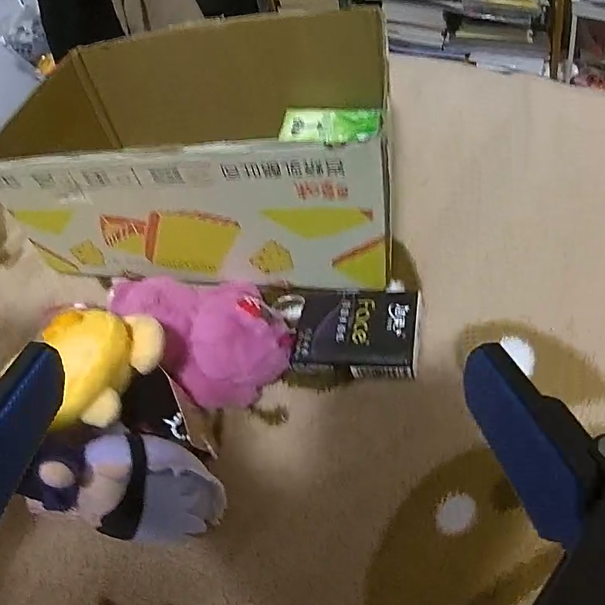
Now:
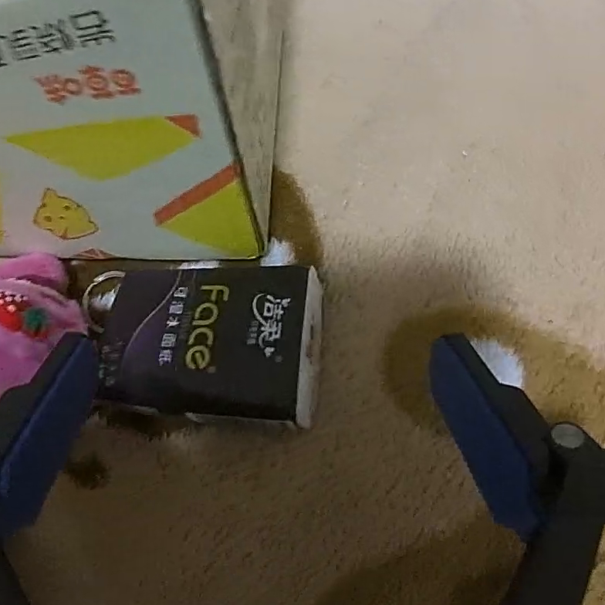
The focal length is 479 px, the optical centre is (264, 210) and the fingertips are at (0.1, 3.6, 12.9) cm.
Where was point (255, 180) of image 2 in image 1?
[389, 244]
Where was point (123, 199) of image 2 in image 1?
[316, 250]
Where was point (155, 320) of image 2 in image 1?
[331, 318]
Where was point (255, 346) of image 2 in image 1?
[391, 330]
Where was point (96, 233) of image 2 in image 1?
[292, 269]
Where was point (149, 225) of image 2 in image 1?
[326, 266]
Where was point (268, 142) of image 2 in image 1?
[390, 221]
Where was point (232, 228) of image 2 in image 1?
[373, 271]
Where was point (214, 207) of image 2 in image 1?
[367, 259]
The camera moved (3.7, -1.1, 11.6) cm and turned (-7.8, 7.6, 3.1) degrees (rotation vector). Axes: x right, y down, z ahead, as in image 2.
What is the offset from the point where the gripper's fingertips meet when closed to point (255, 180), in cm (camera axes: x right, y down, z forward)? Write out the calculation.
Same point in image 1: (389, 244)
Lens distortion: too large to triangulate
Depth by eye ≈ 14.4 cm
Right of the camera = (x - centre x) × depth / focal length = (255 - 264) × 14.4 / 479 = -0.3 cm
Down from the camera = (y - centre y) × depth / focal length = (180 - 210) × 14.4 / 479 = -0.9 cm
Offset = (right, down, depth) - fingertips = (-0.3, -0.9, 14.4) - (0.1, 3.6, 12.9) = (-0.4, -4.5, 1.5) cm
Between the fingers? no
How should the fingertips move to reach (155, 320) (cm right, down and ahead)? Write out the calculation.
Same point in image 1: (331, 318)
Lens distortion: too large to triangulate
Depth by eye ≈ 13.6 cm
Right of the camera ≈ -3.2 cm
Down from the camera ≈ 3.3 cm
Offset = (right, down, depth) - fingertips = (-3.2, 3.3, 13.6) - (0.1, 3.6, 12.9) = (-3.3, -0.3, 0.7) cm
Between the fingers? maybe
